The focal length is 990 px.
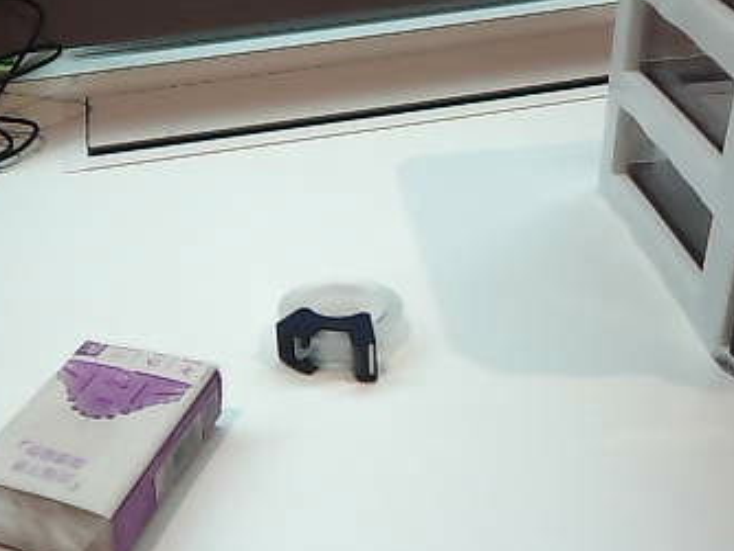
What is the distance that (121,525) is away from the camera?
292mm

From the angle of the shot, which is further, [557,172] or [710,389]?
[557,172]

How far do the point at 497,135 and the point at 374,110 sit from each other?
0.079 meters

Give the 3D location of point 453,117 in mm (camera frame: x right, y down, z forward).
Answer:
(50, -92, 581)

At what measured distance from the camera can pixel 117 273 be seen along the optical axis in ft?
1.474

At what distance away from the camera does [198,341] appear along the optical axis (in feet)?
1.318

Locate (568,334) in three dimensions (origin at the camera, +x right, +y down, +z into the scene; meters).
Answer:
(0.077, 0.023, 0.397)

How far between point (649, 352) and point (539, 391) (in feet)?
0.157

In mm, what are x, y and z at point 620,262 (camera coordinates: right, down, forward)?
(108, -6, 439)

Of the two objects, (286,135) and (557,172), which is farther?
(286,135)

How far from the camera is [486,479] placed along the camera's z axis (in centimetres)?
33.0

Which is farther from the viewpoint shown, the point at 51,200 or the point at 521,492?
the point at 51,200

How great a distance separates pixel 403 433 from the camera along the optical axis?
0.350 meters

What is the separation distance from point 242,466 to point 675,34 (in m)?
0.247

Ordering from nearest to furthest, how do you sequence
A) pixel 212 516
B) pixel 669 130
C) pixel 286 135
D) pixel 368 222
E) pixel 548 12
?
pixel 212 516 < pixel 669 130 < pixel 368 222 < pixel 286 135 < pixel 548 12

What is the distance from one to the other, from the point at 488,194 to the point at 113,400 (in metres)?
0.240

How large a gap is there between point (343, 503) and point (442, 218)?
19.0cm

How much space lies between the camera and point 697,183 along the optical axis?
1.227ft

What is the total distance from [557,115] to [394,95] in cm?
9.9

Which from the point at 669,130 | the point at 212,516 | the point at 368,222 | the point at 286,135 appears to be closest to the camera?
the point at 212,516

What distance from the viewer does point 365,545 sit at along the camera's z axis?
12.14 inches

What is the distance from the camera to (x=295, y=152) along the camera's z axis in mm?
549

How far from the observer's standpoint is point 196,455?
13.40 inches
